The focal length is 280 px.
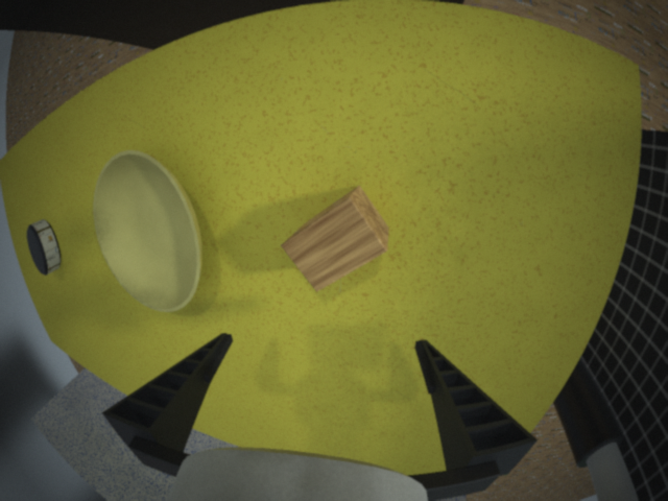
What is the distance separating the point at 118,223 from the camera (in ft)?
0.691

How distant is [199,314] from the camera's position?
0.791 ft

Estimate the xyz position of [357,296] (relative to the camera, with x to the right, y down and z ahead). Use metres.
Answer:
(0.017, 0.033, 0.198)

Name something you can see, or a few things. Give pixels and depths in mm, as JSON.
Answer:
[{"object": "can", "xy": [44, 246], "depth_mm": 249}, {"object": "block", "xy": [338, 239], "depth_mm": 139}, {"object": "bowl", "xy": [147, 231], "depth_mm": 215}]

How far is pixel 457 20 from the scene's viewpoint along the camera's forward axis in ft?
0.383

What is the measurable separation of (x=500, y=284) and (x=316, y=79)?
0.183 metres

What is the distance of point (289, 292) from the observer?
20.9 centimetres

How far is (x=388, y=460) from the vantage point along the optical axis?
0.278 m

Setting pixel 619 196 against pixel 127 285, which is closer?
pixel 619 196

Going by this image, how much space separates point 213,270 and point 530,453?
106.50 inches

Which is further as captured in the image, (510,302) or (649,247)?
(649,247)

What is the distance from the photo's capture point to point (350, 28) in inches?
5.23

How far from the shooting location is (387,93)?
0.475 ft

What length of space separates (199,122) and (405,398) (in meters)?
0.288

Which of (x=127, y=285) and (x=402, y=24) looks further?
(x=127, y=285)

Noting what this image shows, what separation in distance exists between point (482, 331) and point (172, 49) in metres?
0.329

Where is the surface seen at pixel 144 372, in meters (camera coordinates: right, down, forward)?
(-0.283, 0.182, 0.323)

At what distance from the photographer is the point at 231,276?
0.215 metres
